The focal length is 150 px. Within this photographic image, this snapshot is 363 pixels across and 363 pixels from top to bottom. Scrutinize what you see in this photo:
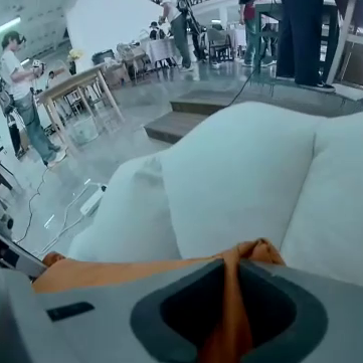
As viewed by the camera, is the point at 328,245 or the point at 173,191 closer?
the point at 328,245

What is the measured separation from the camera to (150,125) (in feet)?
4.280

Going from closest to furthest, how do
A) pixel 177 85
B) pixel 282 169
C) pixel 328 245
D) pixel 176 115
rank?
pixel 328 245 < pixel 282 169 < pixel 176 115 < pixel 177 85

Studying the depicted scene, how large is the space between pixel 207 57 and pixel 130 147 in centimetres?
320.9

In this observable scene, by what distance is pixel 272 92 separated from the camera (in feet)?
3.036

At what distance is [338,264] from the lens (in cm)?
7.8

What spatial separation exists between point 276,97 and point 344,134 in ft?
3.798

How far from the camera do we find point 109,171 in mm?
1151

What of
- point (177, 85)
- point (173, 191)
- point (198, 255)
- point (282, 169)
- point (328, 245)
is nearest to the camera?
point (328, 245)

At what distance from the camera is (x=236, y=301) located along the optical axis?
82mm

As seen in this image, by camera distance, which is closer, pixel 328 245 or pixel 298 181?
pixel 328 245

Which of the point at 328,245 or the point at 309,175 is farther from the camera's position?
the point at 309,175

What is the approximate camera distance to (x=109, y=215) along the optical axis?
302mm

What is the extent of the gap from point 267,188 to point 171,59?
10.845 ft

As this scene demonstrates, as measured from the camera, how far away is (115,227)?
0.941 feet

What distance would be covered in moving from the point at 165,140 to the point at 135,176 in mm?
944

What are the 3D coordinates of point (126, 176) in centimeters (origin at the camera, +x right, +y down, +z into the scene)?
(-10.5, -1.0, 29.9)

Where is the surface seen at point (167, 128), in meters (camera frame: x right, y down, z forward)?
(-0.117, -0.400, 1.156)

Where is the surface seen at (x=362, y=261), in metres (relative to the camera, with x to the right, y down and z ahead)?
(0.145, 0.071, 0.058)

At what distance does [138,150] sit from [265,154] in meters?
1.196

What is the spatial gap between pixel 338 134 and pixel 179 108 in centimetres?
137.9

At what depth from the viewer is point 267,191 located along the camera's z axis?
15.2cm

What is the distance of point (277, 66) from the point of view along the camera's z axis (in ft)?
3.404
